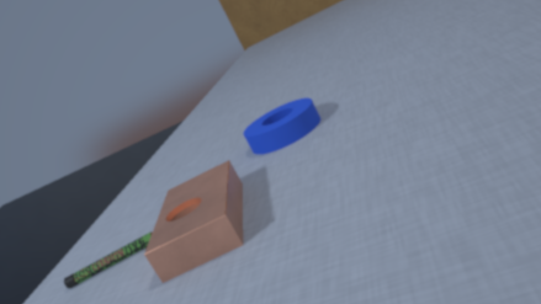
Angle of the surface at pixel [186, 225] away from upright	90°
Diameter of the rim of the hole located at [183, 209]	3 centimeters
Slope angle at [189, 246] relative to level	90°
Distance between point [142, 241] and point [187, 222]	7 centimeters
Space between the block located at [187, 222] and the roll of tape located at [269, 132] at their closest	5 centimeters
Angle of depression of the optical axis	17°
